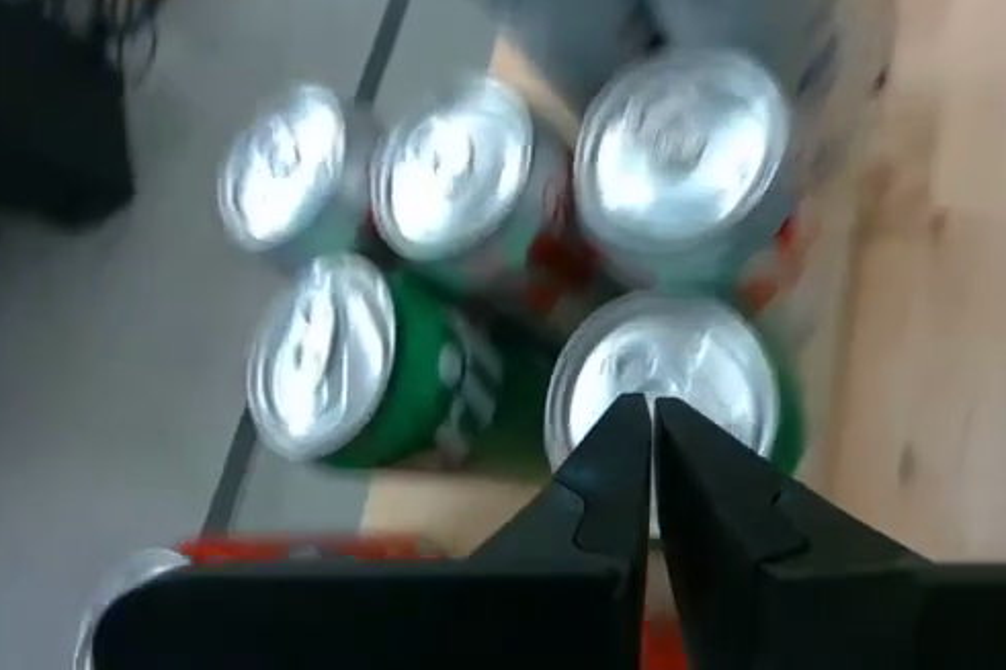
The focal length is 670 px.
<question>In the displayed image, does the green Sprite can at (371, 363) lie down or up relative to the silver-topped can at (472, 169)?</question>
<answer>down</answer>
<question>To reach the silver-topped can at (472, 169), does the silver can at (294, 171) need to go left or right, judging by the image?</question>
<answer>right</answer>
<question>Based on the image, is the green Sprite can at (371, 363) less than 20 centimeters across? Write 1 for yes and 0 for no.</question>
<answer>1</answer>
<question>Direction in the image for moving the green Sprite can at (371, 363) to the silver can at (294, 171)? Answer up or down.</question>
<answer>up</answer>
